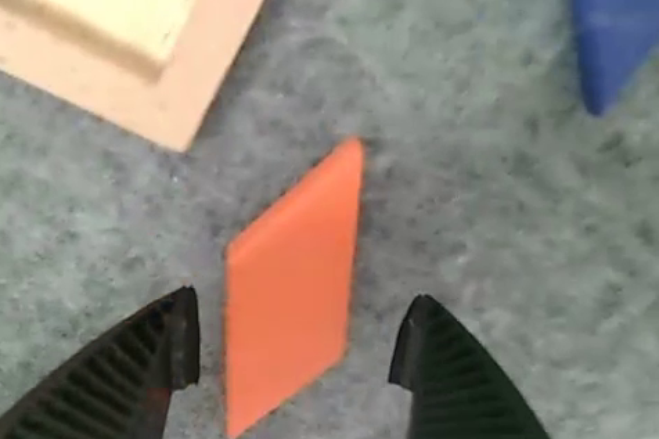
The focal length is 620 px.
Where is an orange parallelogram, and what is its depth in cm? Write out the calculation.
Pixel: (288, 262)
Opposite edges: (228, 283), (349, 293)
Apparent size = √((349 − 228)² + (293 − 283)²) = 121 px
Real size ≈ 2.6 cm
Depth = focal length × real size / apparent size = 620 × 2.6 / 121 = 13.3 cm
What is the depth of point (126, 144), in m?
0.12
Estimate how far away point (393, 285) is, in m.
0.14
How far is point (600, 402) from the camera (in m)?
0.15
